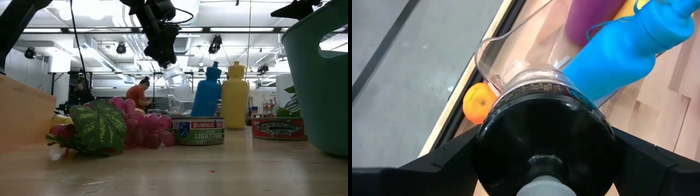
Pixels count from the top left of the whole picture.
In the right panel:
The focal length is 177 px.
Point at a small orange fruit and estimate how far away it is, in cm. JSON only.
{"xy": [478, 102], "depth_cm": 26.6}
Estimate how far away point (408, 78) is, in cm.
125.8
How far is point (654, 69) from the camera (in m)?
0.328
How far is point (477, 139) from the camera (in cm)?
8.2
